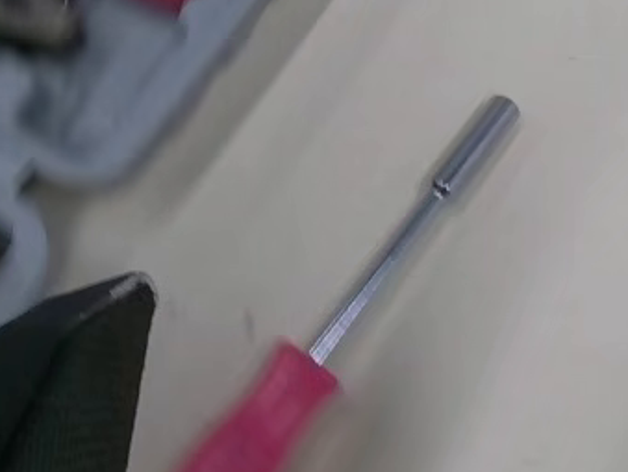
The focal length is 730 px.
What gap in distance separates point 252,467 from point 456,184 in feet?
0.305

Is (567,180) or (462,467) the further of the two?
(567,180)

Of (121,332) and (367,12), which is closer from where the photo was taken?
(121,332)

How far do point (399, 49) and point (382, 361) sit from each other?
9.0cm

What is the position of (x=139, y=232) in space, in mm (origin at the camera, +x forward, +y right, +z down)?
(193, -46, -1)

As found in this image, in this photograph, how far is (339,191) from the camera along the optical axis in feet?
0.653

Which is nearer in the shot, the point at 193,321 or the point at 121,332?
the point at 121,332

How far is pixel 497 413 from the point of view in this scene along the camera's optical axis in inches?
7.31

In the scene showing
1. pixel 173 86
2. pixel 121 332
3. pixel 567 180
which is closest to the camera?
pixel 121 332

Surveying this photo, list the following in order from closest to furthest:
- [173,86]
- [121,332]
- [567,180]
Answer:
[121,332] < [173,86] < [567,180]

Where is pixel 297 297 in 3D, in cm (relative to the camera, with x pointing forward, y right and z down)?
(19.1, -0.4, 1.6)

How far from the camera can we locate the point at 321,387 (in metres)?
0.179

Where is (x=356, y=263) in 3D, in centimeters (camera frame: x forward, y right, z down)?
(19.5, 1.2, 0.8)

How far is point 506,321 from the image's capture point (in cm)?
19.2

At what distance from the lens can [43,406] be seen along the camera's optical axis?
0.214 ft

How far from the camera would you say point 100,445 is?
79 millimetres

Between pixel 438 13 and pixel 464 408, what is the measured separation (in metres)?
0.114

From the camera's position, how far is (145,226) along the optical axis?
193 millimetres

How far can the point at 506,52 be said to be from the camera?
0.693 feet

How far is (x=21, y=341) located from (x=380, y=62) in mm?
157

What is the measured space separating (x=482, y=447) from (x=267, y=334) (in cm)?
6.3

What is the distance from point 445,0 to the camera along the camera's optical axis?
0.214 metres
